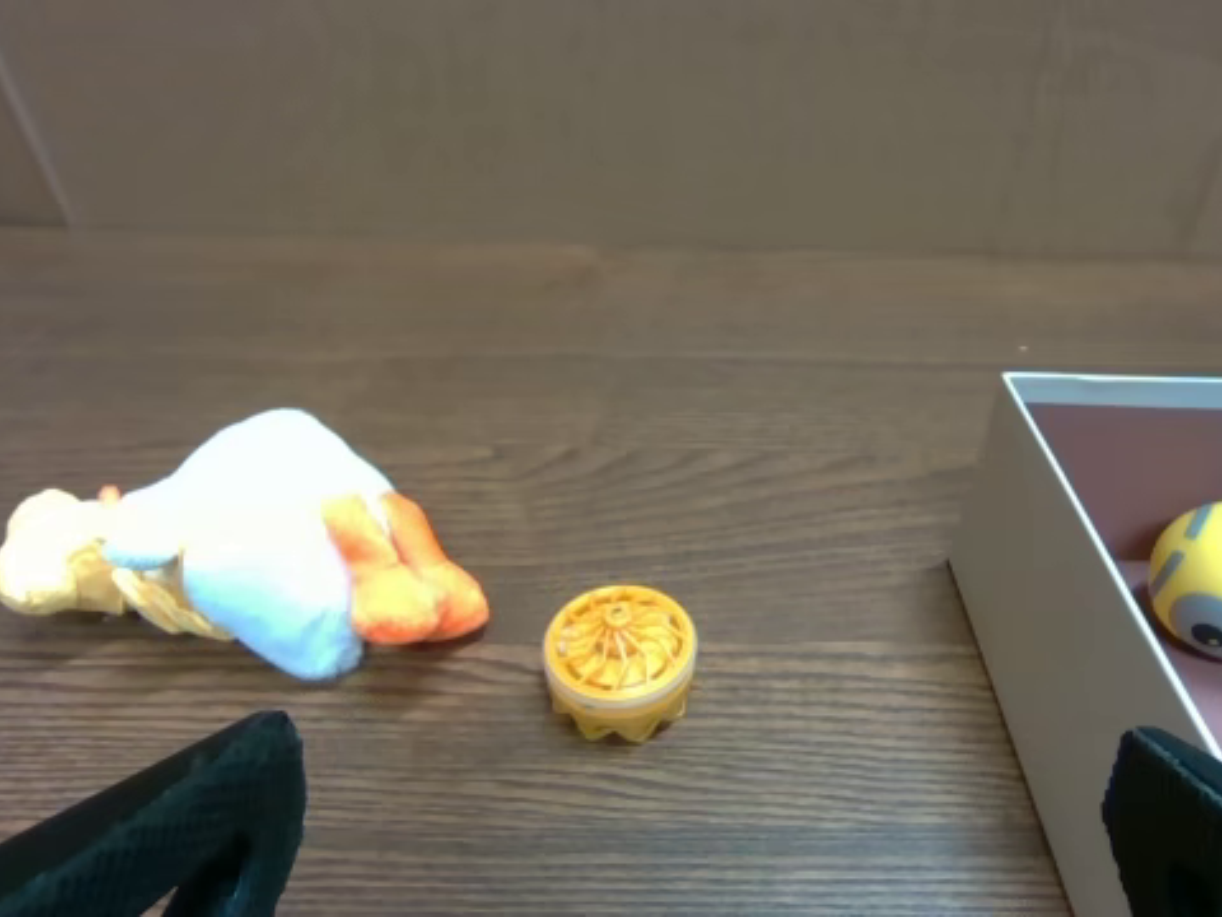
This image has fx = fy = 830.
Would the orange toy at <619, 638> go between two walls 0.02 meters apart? Nope.
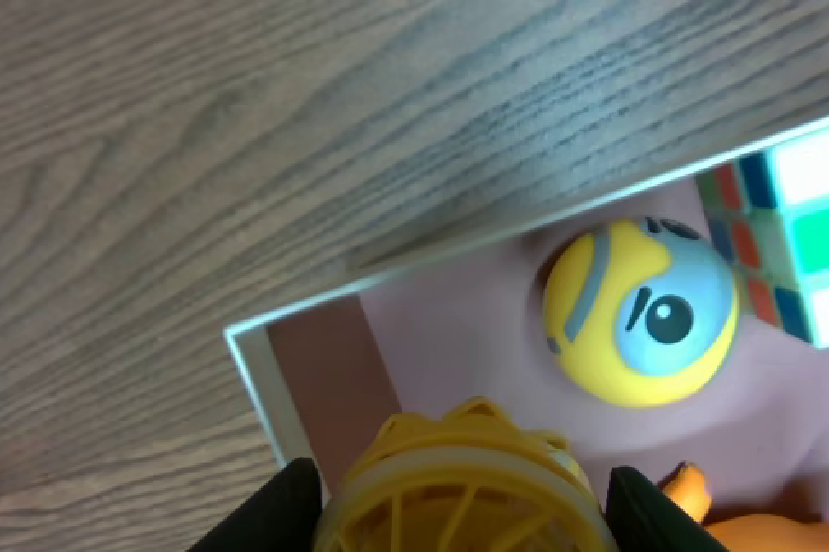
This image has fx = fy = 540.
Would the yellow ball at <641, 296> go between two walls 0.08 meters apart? Yep.
